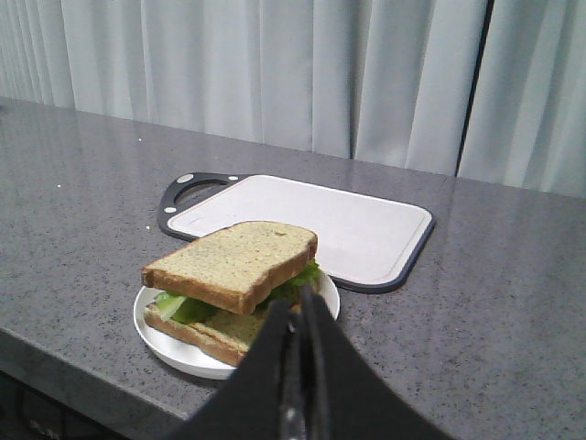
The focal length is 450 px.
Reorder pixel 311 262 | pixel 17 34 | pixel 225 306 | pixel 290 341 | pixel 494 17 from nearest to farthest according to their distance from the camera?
pixel 290 341 < pixel 225 306 < pixel 311 262 < pixel 494 17 < pixel 17 34

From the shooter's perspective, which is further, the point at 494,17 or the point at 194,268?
the point at 494,17

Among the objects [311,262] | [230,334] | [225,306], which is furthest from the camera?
[311,262]

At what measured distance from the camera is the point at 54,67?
1.163 meters

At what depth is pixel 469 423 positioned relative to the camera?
31.9cm

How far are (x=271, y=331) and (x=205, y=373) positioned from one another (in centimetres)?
26.7

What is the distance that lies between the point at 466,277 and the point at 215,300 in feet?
0.958

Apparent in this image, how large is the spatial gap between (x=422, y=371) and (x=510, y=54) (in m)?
0.544

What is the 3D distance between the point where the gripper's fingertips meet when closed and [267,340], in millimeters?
28

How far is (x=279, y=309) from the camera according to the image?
105 mm

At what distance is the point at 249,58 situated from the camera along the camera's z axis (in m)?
0.896

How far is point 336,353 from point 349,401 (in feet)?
0.050

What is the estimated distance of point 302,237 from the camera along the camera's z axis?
1.395ft

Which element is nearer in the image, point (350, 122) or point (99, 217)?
point (99, 217)

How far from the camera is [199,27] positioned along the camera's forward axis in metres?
0.929

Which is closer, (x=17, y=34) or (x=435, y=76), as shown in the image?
(x=435, y=76)

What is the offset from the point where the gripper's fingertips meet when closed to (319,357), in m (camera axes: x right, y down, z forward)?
(0.002, -0.004, -0.033)

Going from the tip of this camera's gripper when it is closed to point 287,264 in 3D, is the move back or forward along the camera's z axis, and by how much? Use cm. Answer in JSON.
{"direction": "forward", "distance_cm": 26.2}

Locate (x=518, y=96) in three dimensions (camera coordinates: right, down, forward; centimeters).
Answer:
(36.2, -17.9, 72.2)

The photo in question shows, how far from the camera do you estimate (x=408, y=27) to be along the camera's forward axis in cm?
75.4

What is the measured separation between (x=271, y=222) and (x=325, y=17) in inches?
19.03

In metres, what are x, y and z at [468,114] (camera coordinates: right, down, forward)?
(0.299, -0.160, 0.762)

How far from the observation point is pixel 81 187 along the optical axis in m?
0.699

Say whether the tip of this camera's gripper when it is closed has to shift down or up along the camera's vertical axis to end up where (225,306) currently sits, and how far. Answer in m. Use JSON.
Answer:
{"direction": "down", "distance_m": 0.040}

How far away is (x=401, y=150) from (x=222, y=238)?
508 millimetres

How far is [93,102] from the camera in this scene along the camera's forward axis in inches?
45.13

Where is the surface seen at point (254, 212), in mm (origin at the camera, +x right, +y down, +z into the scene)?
(-50, 4, 621)
